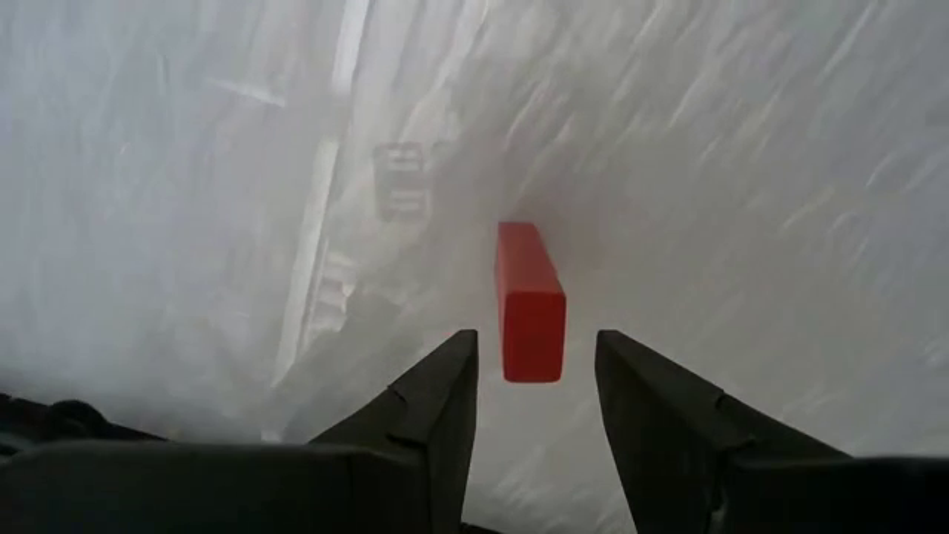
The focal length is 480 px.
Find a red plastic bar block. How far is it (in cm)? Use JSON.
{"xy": [531, 298], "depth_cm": 11.9}
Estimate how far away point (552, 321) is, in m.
0.120
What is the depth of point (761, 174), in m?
0.183
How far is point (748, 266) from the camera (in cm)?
19.6
